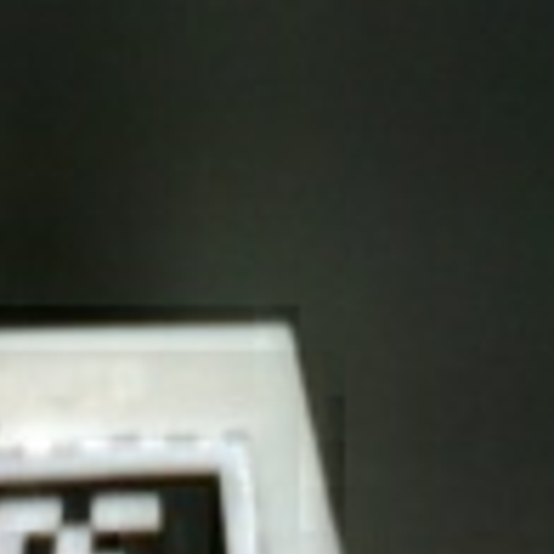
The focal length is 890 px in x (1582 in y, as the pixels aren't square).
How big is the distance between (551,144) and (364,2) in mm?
34

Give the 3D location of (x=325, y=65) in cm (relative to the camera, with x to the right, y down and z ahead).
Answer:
(0.7, -1.8, 13.7)

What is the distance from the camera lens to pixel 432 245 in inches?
5.82

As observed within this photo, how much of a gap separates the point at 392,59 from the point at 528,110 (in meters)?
0.02

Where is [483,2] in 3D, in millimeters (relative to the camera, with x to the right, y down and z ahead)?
(31, -24, 141)

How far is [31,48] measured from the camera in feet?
0.42

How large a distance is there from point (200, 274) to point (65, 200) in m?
0.02

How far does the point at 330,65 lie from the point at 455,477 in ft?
0.16

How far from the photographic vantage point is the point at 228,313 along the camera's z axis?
14.3cm

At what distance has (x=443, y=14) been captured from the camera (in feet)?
0.46

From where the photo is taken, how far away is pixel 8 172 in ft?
0.43

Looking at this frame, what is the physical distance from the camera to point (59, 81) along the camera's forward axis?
129mm

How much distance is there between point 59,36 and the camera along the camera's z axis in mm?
128

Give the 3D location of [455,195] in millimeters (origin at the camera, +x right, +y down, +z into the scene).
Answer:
(28, -7, 147)

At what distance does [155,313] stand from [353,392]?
34mm

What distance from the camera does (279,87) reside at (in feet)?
0.45

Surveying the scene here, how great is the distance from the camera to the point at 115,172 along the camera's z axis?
0.440 ft
